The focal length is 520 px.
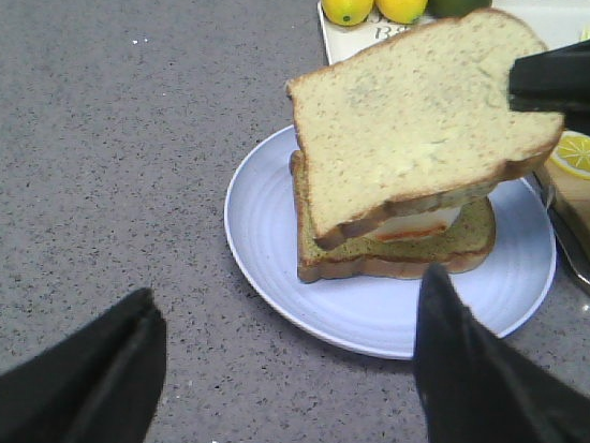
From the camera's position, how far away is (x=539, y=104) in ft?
0.867

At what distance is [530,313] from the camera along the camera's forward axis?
314 millimetres

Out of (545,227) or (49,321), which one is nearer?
(49,321)

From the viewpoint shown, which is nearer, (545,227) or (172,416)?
(172,416)

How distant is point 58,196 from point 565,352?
14.49 inches

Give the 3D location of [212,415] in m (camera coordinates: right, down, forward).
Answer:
(-0.045, 0.107, 0.295)

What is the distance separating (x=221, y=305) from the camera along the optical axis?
343 millimetres

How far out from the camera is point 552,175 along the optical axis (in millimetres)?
418

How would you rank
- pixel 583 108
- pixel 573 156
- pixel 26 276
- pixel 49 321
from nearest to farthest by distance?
pixel 583 108 < pixel 49 321 < pixel 26 276 < pixel 573 156

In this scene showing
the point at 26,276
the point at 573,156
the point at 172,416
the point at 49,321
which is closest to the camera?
the point at 172,416

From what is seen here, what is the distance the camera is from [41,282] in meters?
0.348

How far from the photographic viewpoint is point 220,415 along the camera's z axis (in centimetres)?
29.5

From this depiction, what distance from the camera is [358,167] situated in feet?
0.958

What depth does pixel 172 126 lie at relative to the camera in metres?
0.466

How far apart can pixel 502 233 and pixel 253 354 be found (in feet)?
0.658

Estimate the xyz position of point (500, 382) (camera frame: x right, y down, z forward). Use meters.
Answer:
(0.032, 0.025, 0.081)

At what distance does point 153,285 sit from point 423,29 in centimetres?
23.3

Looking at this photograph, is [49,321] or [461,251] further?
[461,251]

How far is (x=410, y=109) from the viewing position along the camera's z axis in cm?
29.3

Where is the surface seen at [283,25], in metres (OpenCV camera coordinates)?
(-0.013, -0.224, 0.599)

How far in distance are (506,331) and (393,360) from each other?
0.068 m

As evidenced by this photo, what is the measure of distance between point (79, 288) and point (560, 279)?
0.326m

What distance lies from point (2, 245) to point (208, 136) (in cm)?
17.9
